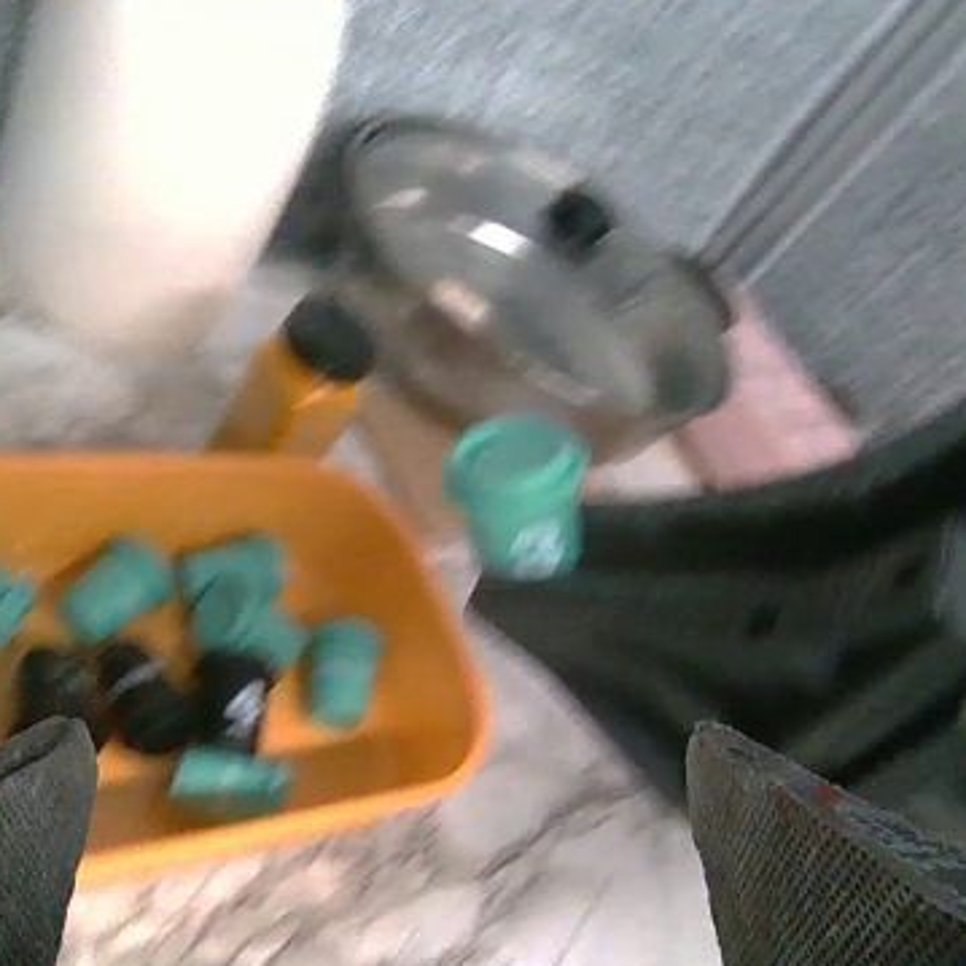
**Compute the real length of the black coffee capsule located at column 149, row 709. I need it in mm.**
48 millimeters.

